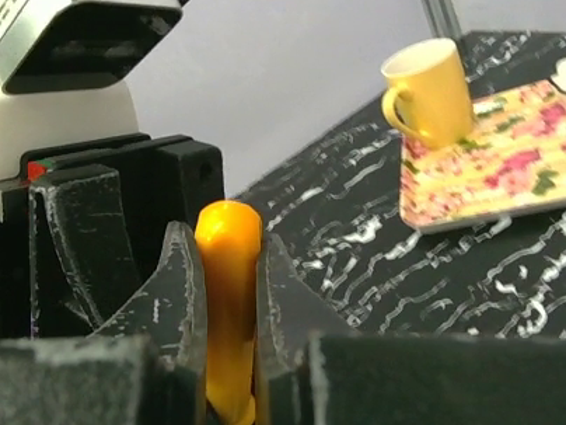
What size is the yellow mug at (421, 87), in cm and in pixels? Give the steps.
Actual size ≈ 11.8 cm
Opposite edges: (410, 46), (439, 147)
Apparent size = √((439 − 410)² + (147 − 46)²) = 105 px
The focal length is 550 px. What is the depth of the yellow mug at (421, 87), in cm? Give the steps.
Distance from the camera = focal length × actual size / apparent size = 550 × 11.8 / 105 = 61.8 cm
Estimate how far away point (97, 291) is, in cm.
14.1
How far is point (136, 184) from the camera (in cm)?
17.3
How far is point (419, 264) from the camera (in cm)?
48.8
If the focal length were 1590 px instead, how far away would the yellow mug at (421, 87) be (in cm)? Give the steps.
Distance from the camera = focal length × actual size / apparent size = 1590 × 11.8 / 105 = 178.7 cm
